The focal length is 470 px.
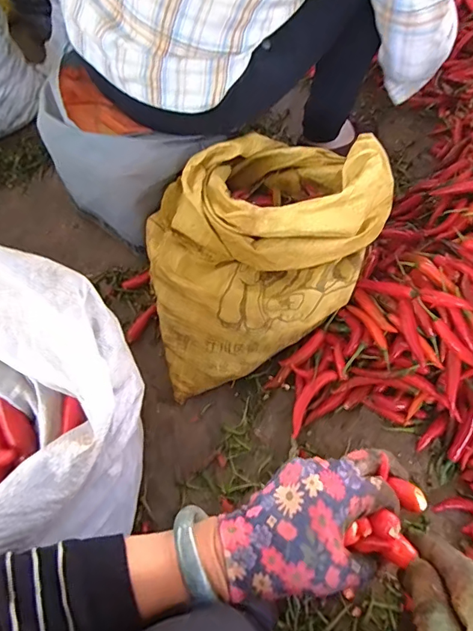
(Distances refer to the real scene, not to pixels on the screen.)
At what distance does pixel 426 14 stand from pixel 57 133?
58.7cm

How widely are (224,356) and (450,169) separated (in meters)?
0.57

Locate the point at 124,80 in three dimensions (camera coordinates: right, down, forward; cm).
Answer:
(-16.1, -34.2, 66.2)

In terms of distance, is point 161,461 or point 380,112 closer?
point 161,461

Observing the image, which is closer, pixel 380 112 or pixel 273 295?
pixel 273 295

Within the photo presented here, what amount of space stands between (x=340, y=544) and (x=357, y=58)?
0.77m

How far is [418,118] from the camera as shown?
101.9 cm

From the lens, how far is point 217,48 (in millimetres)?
591

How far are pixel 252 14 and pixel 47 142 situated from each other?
410mm

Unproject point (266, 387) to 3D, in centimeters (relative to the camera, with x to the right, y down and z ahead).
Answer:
(4.9, 11.0, 74.4)

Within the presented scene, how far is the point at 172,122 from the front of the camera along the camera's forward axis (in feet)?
2.82

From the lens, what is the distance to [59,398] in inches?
16.16

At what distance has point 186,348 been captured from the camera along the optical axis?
733 mm

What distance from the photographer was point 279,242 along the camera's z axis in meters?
0.63

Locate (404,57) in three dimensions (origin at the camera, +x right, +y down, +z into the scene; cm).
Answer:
(25.9, -39.8, 67.0)

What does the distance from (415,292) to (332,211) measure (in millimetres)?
163

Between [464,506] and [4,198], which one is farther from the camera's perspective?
[4,198]

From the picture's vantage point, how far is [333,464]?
0.33m

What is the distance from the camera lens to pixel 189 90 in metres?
0.64

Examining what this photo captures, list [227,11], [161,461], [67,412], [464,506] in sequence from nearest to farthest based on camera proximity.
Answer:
[67,412] < [227,11] < [464,506] < [161,461]

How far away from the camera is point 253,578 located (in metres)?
0.30

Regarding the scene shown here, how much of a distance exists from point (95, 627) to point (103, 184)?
2.083 feet

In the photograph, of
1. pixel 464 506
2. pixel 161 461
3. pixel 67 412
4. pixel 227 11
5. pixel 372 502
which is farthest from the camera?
pixel 161 461
